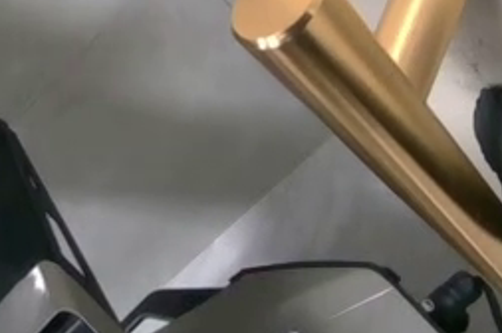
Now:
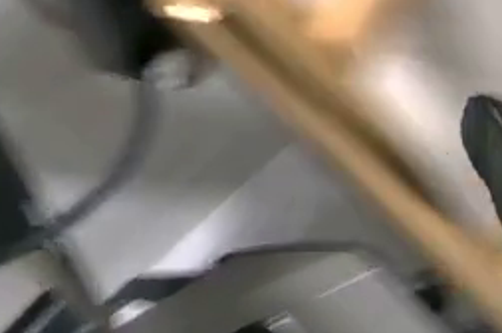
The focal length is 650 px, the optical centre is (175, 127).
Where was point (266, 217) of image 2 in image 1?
[284, 233]
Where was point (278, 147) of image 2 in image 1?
[300, 158]
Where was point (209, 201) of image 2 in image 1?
[225, 216]
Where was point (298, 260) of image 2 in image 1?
[316, 276]
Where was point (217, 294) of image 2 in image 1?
[233, 311]
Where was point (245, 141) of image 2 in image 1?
[262, 156]
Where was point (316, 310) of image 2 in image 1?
[334, 329]
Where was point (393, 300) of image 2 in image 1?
[413, 322]
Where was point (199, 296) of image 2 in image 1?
[217, 311]
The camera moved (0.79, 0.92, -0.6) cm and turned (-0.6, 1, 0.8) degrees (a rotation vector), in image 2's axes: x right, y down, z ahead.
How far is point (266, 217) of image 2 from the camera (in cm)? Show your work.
In image 1: (284, 233)
Lens distortion: small
Corrected for the turn = (284, 233) rotated by (0.6, -1, -0.8) degrees = (274, 224)
Shift in x = 274 − 266 = 8 px, too small to triangulate
Depth by eye ≈ 94.7 cm
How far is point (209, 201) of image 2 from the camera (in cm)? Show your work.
In image 1: (225, 216)
Lens distortion: small
Corrected for the turn = (225, 216) rotated by (0.6, -1, -0.8) degrees = (215, 208)
Shift in y = 208 − 201 = 7 px, too small to triangulate
Depth by eye ≈ 96.3 cm
